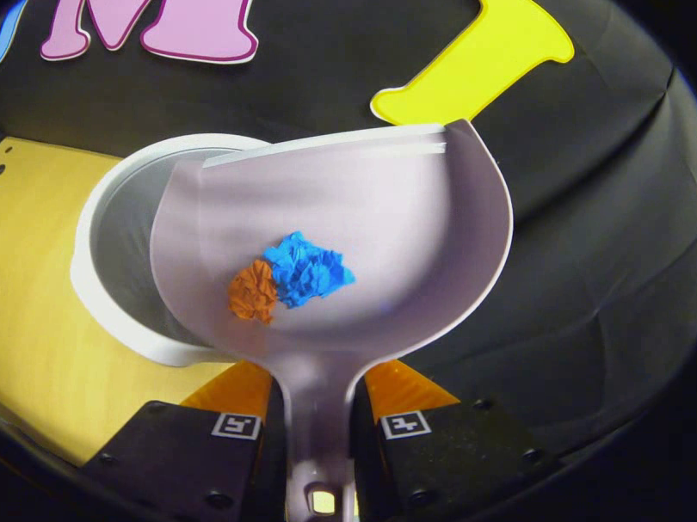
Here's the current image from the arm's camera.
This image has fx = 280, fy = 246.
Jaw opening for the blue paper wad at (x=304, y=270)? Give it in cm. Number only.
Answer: 4.2
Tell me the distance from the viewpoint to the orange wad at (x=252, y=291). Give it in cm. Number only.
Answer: 16.3
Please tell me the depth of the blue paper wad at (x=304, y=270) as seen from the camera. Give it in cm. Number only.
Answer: 16.2
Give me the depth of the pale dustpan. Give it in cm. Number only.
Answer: 16.7
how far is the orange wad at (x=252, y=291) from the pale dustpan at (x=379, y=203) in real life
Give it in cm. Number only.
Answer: 10.0
